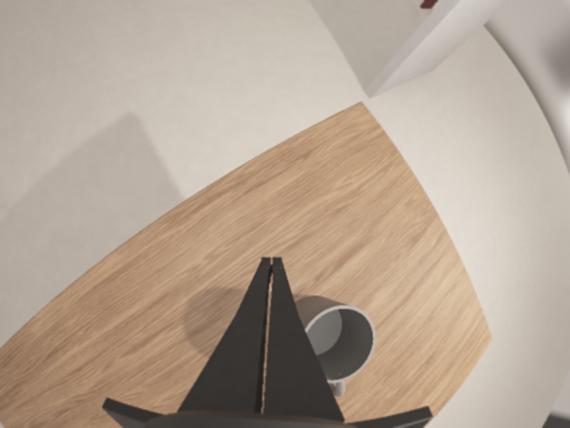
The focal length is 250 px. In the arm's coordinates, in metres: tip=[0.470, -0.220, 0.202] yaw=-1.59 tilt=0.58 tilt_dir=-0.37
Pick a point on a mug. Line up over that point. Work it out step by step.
Mug: pixel (337, 338)
Going straight down, the gripper lands at: (255, 263)
Gap right in the picture ≈ 0.101 m
Gap up in the picture ≈ -0.100 m
Picture right, in the arm's axes = (cos(yaw), sin(yaw)) = (cos(-1.59), sin(-1.59)) = (-0.019, -1.000)
Picture up, in the arm's axes = (-sin(yaw), cos(yaw)) = (1.000, -0.019)
Move = gap right × picture right + gap up × picture up = 0.101 × (-0.019, -1.000) + (-0.100) × (1.000, -0.019) = (-0.102, -0.099) m
Target = tip + move = (0.470, -0.220) + (-0.102, -0.099) = (0.368, -0.319) m
Distance to move = √((-0.102)² + (-0.099)²) = 0.142 m
Lined up before the move (within 0.02 m)? 0.142 ≥ 0.02, so no
